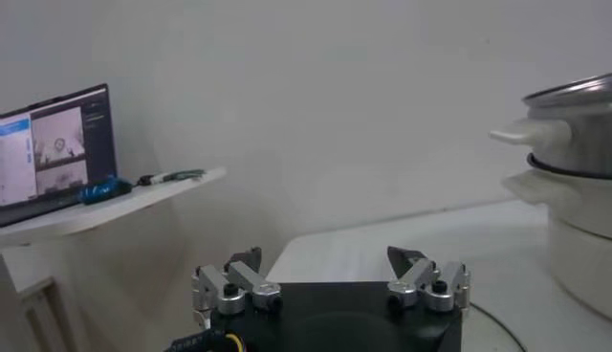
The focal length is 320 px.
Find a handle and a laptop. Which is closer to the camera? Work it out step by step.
Handle: at (540, 133), depth ≈ 29.0 cm
Laptop: at (55, 133), depth ≈ 73.7 cm
Compare the depths: 29.0 < 73.7
Closer to the camera: handle
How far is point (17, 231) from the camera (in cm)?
37.5
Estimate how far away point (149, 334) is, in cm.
94.7
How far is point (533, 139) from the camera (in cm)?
29.4
